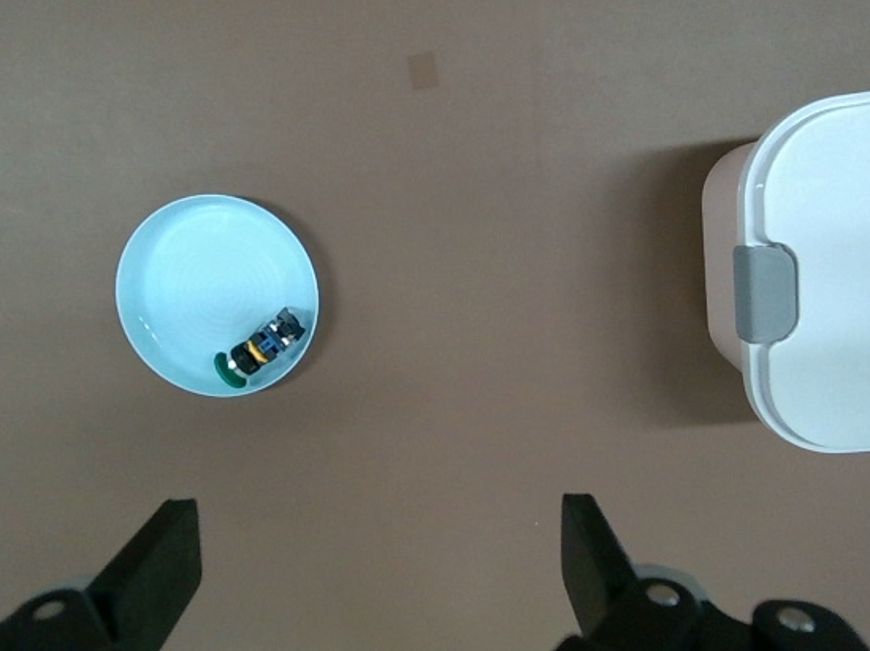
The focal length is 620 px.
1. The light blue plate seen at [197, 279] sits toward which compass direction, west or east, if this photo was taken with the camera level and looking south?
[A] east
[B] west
[A] east
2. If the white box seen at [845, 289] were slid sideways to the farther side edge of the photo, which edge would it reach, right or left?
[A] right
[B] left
[B] left
